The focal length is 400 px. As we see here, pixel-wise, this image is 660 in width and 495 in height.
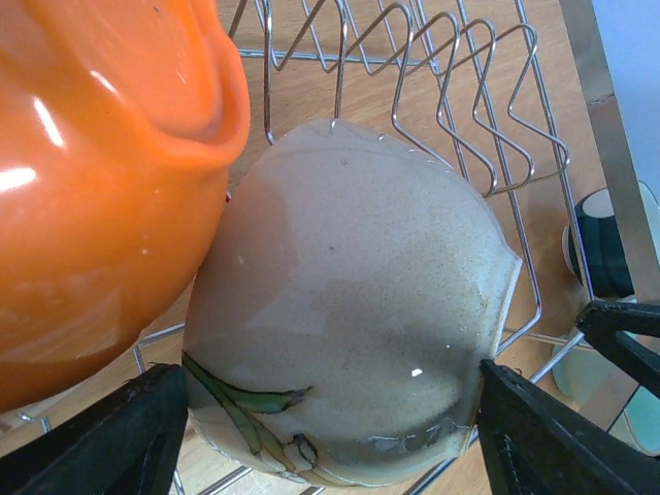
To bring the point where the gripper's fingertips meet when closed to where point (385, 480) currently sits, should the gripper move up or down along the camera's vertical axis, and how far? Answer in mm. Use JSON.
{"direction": "down", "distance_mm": 18}

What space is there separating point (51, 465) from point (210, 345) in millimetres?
34

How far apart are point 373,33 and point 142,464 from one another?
0.280 m

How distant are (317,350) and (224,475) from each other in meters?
0.135

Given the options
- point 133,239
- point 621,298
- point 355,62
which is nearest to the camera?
point 133,239

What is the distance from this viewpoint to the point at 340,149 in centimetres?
8.6

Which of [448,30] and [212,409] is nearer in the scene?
[212,409]

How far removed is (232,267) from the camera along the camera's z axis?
0.274ft

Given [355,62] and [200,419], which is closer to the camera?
[200,419]

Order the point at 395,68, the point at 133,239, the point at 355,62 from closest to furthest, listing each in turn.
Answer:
the point at 133,239, the point at 355,62, the point at 395,68

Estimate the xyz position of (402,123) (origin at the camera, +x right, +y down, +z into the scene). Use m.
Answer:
(0.053, -0.084, 0.280)

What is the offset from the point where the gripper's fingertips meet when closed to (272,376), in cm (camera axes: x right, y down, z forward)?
(-1.1, -0.8, -1.6)

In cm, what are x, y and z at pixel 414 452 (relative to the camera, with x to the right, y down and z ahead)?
(1.8, 4.3, 8.3)

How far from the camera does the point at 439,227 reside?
8.2 centimetres

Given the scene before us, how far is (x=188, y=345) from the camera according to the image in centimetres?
8.8

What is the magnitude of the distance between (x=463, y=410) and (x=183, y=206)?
6.9 cm

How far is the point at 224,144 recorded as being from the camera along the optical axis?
0.233ft

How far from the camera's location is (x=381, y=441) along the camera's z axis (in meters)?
0.081

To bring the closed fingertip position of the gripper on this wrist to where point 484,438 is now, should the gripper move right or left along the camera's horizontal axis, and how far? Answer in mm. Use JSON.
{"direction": "right", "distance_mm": 34}

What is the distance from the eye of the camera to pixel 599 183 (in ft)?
1.534

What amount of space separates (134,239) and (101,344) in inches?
0.80

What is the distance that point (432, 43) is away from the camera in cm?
31.2

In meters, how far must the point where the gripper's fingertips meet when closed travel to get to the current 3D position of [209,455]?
0.111

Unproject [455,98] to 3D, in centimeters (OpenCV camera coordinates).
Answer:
(10.3, -11.6, 32.0)

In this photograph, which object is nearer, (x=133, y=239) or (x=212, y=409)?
(x=133, y=239)

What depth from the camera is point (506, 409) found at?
0.255 ft
